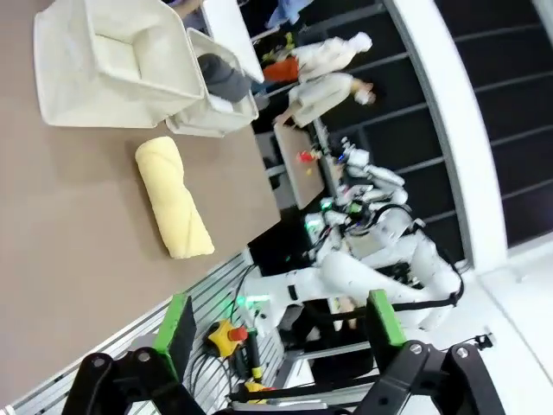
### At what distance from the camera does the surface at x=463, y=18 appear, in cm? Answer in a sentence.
It's 370 cm away.

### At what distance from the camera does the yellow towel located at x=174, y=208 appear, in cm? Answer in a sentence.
It's 51 cm away.

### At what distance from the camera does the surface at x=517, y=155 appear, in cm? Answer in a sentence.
It's 367 cm away.

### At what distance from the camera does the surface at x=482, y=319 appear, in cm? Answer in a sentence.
It's 283 cm away.

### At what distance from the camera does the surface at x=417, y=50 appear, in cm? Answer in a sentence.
It's 400 cm away.

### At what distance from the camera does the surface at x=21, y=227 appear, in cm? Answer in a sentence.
It's 28 cm away.

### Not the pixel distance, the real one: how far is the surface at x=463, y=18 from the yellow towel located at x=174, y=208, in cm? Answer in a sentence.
The distance is about 549 cm.

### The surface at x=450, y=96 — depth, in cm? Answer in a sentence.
The surface at x=450, y=96 sits about 393 cm away.

